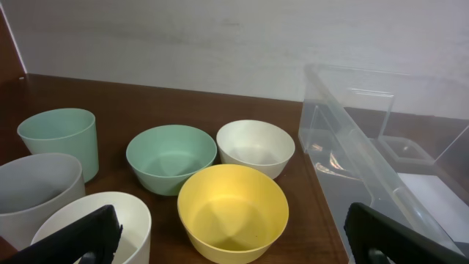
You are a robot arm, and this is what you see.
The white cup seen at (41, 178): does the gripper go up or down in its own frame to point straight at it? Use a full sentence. In gripper coordinates, the vertical direction toward the white cup seen at (41, 178) is down.
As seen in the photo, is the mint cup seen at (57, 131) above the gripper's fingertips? Yes.
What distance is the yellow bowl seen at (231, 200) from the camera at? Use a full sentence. The yellow bowl sits 30.7 centimetres from the camera.
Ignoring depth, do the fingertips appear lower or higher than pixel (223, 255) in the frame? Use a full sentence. The fingertips are higher in the frame.
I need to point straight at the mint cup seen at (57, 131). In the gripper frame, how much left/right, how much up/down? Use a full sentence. In the tool frame, pointing the fingers straight at the mint cup seen at (57, 131) calls for a shift of 23.5 centimetres left and 6.4 centimetres down.
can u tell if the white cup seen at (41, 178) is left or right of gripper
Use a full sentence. Measured against the claw, the white cup seen at (41, 178) lies left.
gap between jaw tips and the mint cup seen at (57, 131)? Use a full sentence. The Euclidean distance from the gripper fingertips to the mint cup seen at (57, 131) is 32.1 centimetres.
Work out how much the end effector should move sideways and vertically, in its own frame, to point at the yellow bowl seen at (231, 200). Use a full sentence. The in-plane displacement from the gripper axis to the yellow bowl seen at (231, 200) amounts to 0.4 centimetres left and 14.2 centimetres down.
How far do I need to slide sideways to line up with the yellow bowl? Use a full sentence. Compared with the fingertips, the yellow bowl sits off to the side by 0.4 centimetres left.
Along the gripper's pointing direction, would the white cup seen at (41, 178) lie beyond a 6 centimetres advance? yes
